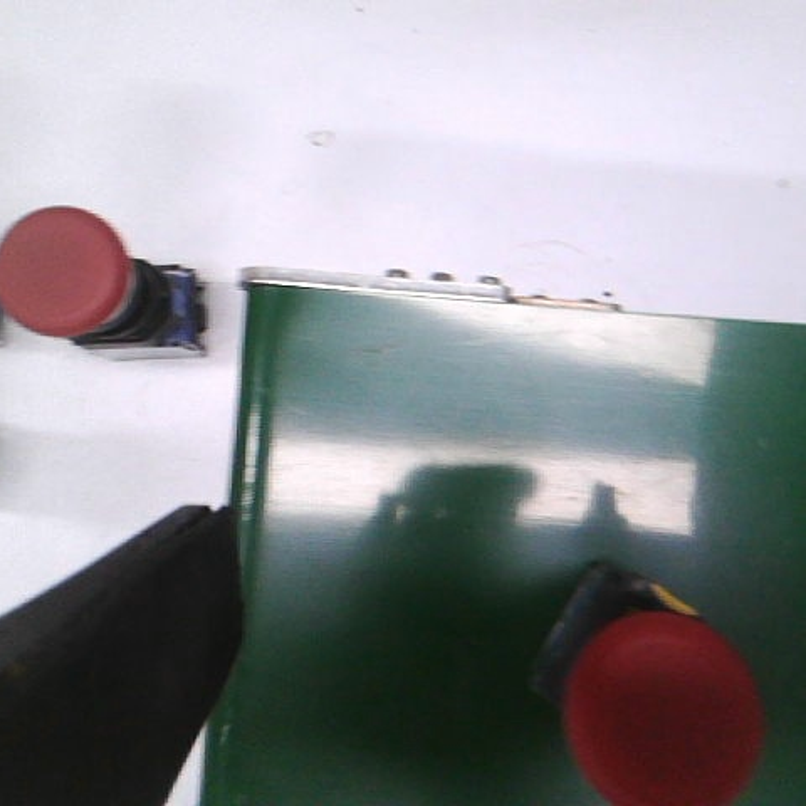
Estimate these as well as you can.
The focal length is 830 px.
- distance from camera to the red button located at 62,267? I need it in cm. Answer in a sentence.
- Relative to the camera, the red button located at 62,267 sits at a depth of 23.4 cm.
- The red button located at 62,267 less wide than 6.2 cm? Yes or no?
- yes
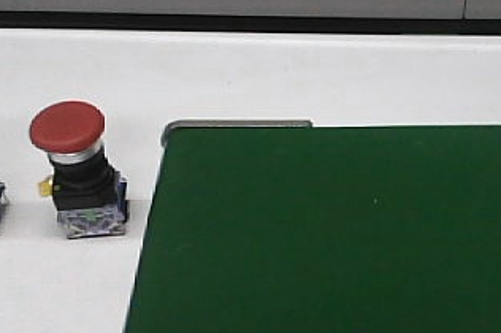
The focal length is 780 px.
- distance from camera to the red button? I need it in cm. Answer in a sentence.
- Relative to the camera, the red button sits at a depth of 40.7 cm.
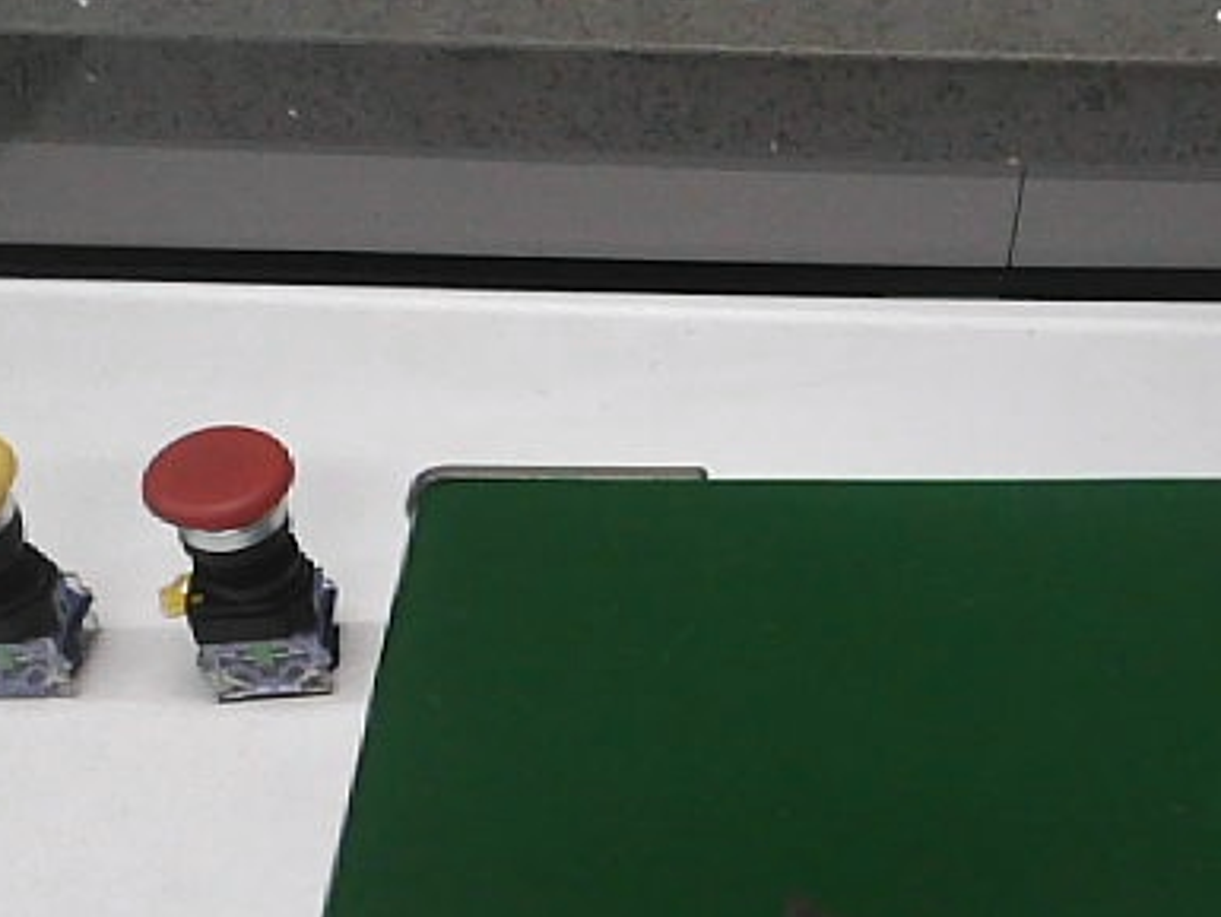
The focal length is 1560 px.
- distance from camera to the red button? I need it in cm. Answer in a sentence.
- Relative to the camera, the red button sits at a depth of 41.0 cm.
